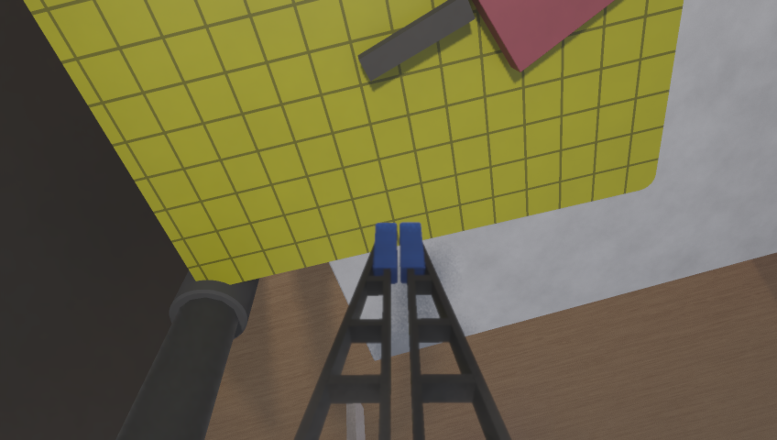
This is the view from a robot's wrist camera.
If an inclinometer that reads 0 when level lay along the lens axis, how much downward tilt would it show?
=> 58°
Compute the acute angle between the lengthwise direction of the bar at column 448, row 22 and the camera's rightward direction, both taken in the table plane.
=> 29°
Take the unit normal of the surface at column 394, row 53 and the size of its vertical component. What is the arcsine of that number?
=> 90°
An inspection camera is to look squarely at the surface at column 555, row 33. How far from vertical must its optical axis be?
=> 0°
